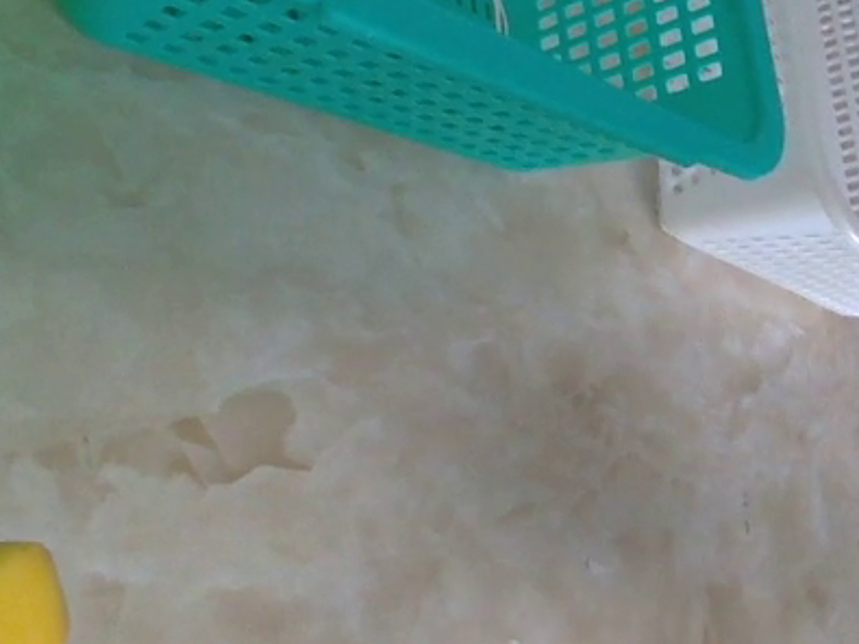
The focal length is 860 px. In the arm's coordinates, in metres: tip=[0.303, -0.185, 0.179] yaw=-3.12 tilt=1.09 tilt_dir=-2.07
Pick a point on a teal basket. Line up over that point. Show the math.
Teal basket: at (633, 53)
Going straight down, the gripper lands at: (15, 621)
Offset right in the picture ≈ 0.170 m
Offset up in the picture ≈ 0.221 m
Picture right, in the arm's axes = (cos(yaw), sin(yaw)) = (cos(-3.12), sin(-3.12)) = (-1.000, -0.022)
Picture up, in the arm's axes = (-sin(yaw), cos(yaw)) = (0.022, -1.000)
Move = offset right × picture right + offset up × picture up = 0.170 × (-1.000, -0.022) + 0.221 × (0.022, -1.000) = (-0.165, -0.225) m
Target = tip + move = (0.303, -0.185) + (-0.165, -0.225) = (0.138, -0.410) m
Distance to move = √((-0.165)² + (-0.225)²) = 0.279 m
Already lined up (within 0.02 m)? 0.279 ≥ 0.02, so no
